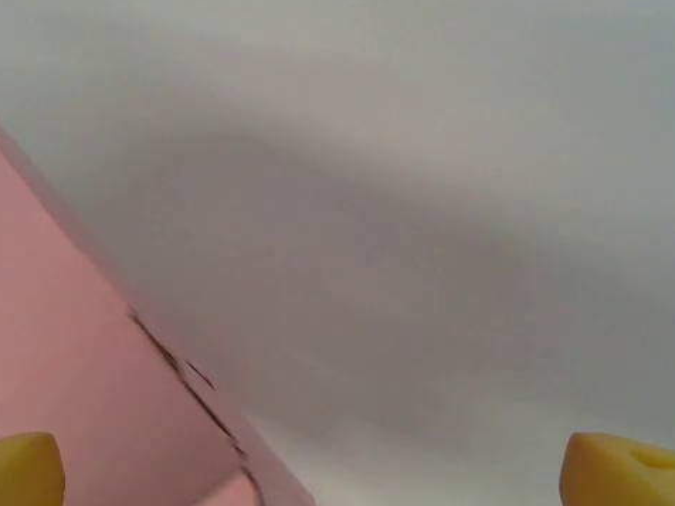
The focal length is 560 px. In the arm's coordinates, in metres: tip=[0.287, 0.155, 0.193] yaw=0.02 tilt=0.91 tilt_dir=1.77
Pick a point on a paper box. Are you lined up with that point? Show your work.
Paper box: pixel (26, 302)
Going straight down, the gripper lands at: (408, 481)
Error right in the image ≈ -0.079 m
Error up in the image ≈ 0.039 m
Image right, in the arm's axes = (cos(yaw), sin(yaw)) = (cos(0.02), sin(0.02)) = (1.000, 0.020)
Image up, in the arm's axes = (-sin(yaw), cos(yaw)) = (-0.020, 1.000)
Move = error right × image right + error up × image up = -0.079 × (1.000, 0.020) + 0.039 × (-0.020, 1.000) = (-0.080, 0.037) m
New position = tip + move = (0.287, 0.155) + (-0.080, 0.037) = (0.207, 0.192) m
Length of the move = √((-0.080)² + 0.037²) = 0.088 m
Lined up (within 0.02 m)? 0.088 ≥ 0.02, so no
